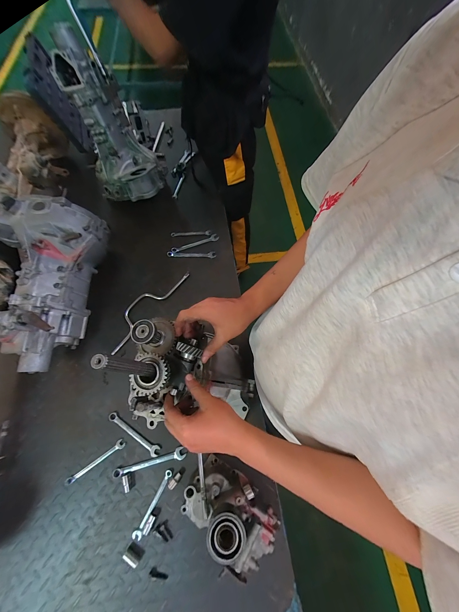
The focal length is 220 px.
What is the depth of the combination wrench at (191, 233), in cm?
91.2
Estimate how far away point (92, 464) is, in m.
0.61
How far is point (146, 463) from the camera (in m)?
0.61
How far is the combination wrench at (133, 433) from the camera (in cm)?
63.8
